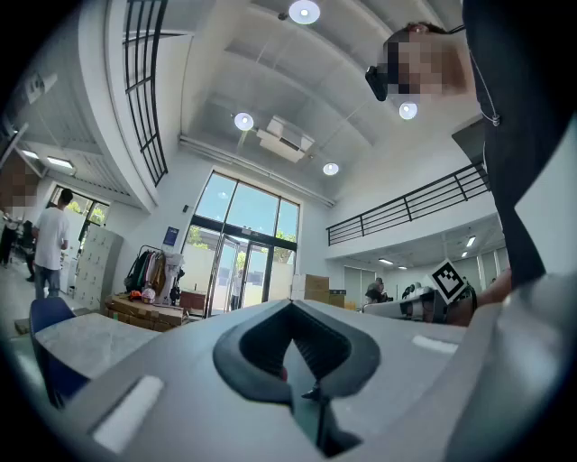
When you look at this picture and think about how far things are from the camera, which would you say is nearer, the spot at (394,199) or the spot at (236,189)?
the spot at (394,199)
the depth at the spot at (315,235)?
513 cm
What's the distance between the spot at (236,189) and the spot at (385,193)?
480 cm
